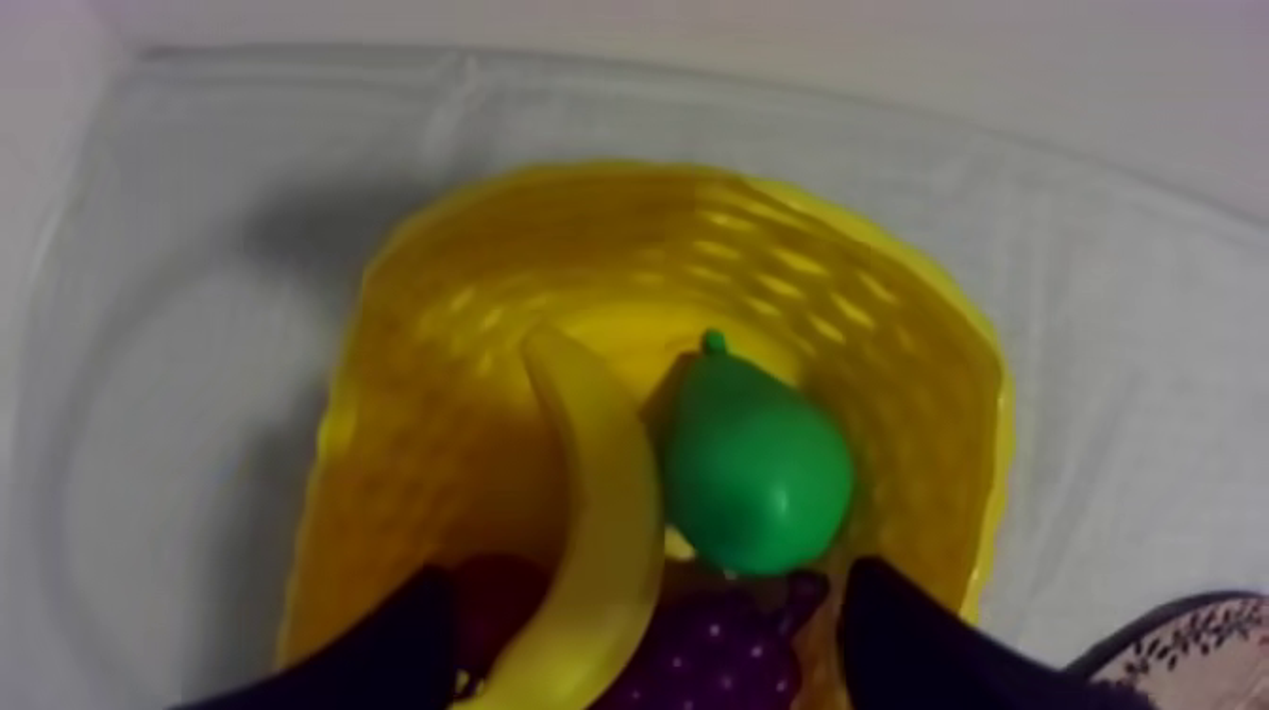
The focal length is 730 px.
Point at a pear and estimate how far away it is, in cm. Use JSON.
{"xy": [756, 473], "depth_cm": 21.6}
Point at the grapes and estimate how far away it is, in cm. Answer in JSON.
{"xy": [722, 658], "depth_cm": 20.8}
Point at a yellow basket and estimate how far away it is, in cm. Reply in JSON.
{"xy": [890, 321], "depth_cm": 19.6}
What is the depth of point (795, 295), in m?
0.215
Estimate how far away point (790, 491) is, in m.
0.215
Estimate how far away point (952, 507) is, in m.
0.181
